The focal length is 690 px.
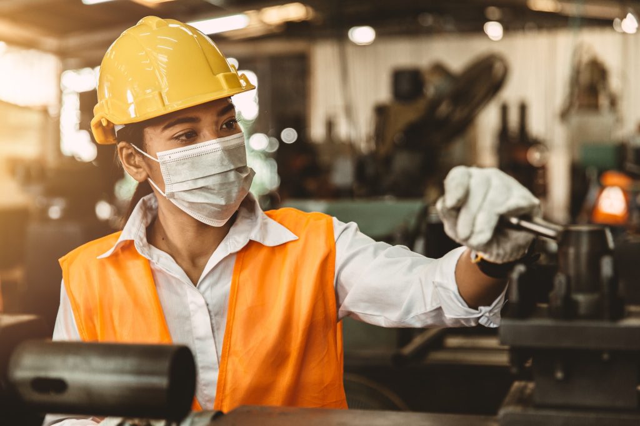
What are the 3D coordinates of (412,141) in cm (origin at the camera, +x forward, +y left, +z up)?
(407, -54, 42)

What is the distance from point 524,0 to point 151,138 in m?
8.00

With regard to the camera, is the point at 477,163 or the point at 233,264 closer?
the point at 233,264

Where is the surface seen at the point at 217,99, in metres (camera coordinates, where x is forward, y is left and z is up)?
(1.40, 0.21, 0.23)

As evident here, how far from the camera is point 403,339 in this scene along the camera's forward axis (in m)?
2.53

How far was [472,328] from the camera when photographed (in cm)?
278

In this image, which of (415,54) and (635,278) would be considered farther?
(415,54)

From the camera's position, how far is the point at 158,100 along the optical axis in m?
1.38

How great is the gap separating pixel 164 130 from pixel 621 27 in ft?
28.5

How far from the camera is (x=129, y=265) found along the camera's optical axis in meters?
1.43

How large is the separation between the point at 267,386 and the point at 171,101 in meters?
0.60

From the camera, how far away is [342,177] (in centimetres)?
405

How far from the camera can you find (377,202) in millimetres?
2582

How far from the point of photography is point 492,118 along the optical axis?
30.4 ft

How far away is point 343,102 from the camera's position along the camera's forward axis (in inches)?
399

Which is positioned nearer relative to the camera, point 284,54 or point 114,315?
point 114,315

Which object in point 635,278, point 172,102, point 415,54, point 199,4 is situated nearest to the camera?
point 172,102

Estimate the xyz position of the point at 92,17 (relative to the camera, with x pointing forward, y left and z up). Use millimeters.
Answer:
(6035, 1974, 1697)

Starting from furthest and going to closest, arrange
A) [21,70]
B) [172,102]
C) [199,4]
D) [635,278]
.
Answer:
[21,70], [199,4], [635,278], [172,102]

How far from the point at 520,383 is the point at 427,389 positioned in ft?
5.40

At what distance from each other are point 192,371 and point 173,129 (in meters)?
0.69

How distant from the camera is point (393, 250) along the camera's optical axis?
4.52ft

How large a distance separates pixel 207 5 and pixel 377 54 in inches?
181
